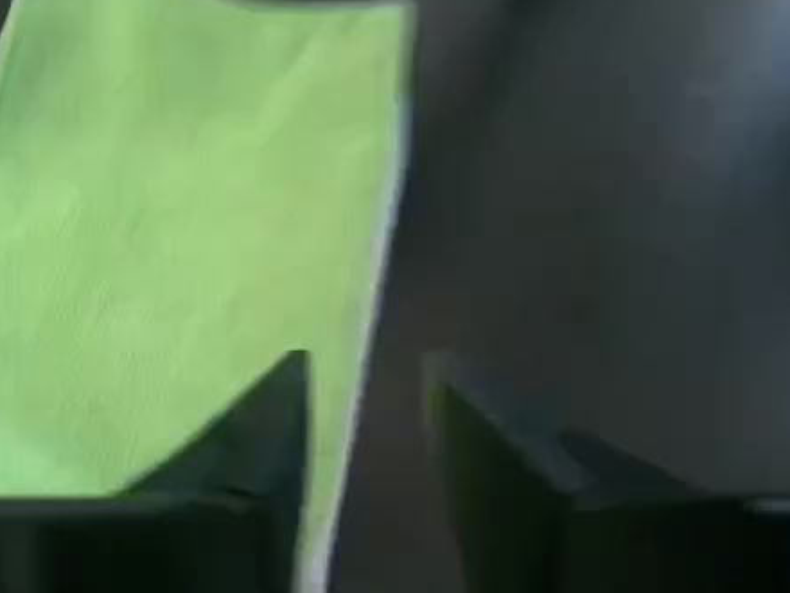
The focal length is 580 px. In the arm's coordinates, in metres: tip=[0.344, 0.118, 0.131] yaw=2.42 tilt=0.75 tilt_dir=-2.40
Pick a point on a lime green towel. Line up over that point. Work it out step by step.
Lime green towel: at (146, 254)
Where the gripper would land: (312, 455)
Error right in the picture ≈ -0.061 m
Error up in the picture ≈ 0.059 m
Picture right, in the arm's axes = (cos(yaw), sin(yaw)) = (cos(2.42), sin(2.42)) = (-0.751, 0.661)
Picture up, in the arm's axes = (-sin(yaw), cos(yaw)) = (-0.661, -0.751)
Move = error right * picture right + error up * picture up = -0.061 * (-0.751, 0.661) + 0.059 * (-0.661, -0.751) = (0.007, -0.085) m
Target = tip + move = (0.344, 0.118) + (0.007, -0.085) = (0.351, 0.033) m
Distance to move = sqrt(0.007^2 + (-0.085)^2) = 0.085 m
Lined up before moving (within 0.02 m)? 0.085 >= 0.02, so no
